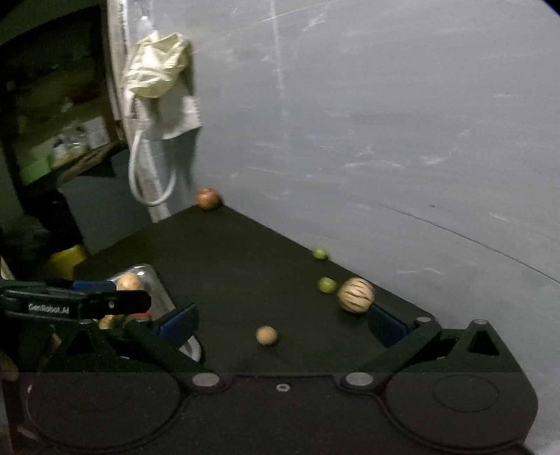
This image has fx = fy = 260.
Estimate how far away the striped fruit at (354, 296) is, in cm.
38.3
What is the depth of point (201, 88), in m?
0.56
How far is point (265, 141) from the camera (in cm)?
48.9
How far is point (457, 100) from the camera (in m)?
0.21
